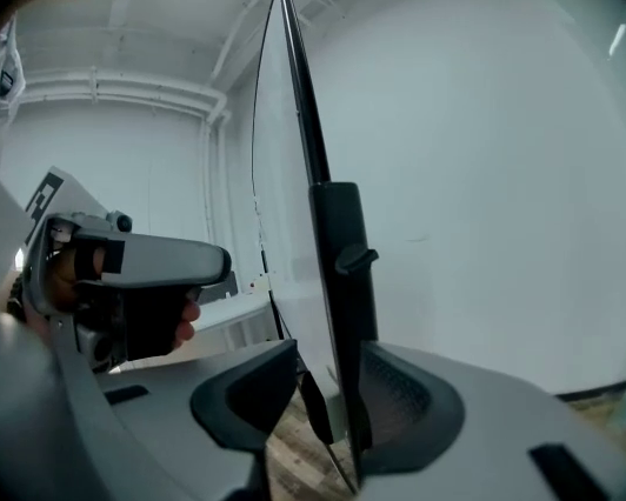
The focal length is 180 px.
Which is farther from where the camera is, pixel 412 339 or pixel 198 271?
pixel 412 339

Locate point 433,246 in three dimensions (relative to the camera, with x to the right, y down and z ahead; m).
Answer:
(0.584, -0.024, 0.756)

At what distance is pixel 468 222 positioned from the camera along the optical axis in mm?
628

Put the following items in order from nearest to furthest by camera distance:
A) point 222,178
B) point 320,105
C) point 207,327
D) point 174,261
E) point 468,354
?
point 174,261 → point 468,354 → point 207,327 → point 320,105 → point 222,178

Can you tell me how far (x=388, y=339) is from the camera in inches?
38.08

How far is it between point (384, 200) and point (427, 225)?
265mm

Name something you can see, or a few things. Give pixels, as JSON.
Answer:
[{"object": "rail", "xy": [338, 253]}]

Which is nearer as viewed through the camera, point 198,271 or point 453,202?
point 198,271

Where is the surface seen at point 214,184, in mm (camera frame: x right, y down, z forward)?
(-1013, -688, 1659)

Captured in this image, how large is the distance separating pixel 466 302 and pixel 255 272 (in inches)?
70.01

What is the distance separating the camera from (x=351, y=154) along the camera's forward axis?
99.0 centimetres

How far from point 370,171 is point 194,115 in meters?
2.00

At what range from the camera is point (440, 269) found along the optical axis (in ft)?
2.43

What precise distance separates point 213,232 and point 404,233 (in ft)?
5.35

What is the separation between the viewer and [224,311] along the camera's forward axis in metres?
1.20

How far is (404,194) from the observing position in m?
0.82

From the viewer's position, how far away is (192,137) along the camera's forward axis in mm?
1491

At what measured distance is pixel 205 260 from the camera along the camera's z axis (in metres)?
0.10
